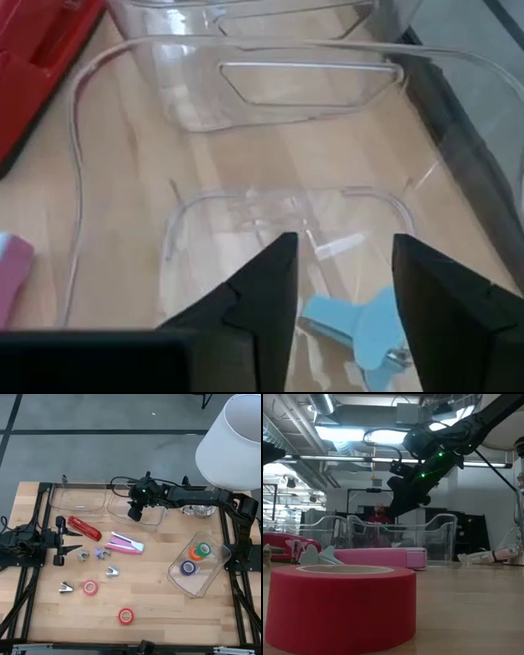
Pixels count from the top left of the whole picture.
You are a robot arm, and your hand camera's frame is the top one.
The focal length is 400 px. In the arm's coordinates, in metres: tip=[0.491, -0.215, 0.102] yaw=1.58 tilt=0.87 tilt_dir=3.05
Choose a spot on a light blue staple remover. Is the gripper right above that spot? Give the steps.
Light blue staple remover: pixel (364, 330)
Going straight down, the gripper lands at: (312, 311)
Error right in the picture ≈ 0.020 m
Error up in the picture ≈ -0.010 m
Picture right, in the arm's axes = (cos(yaw), sin(yaw)) = (cos(1.58), sin(1.58)) = (-0.009, 1.000)
Picture up, in the arm's axes = (-sin(yaw), cos(yaw)) = (-1.000, -0.009)
Move = error right · picture right + error up · picture up = 0.020 · (-0.009, 1.000) + (-0.010) · (-1.000, -0.009) = (0.010, 0.020) m
Goal = tip + move = (0.491, -0.215) + (0.010, 0.020) = (0.501, -0.195) m
Length of the move = √(0.010² + 0.020²) = 0.022 m
Lined up (within 0.02 m)? 0.022 ≥ 0.02, so no
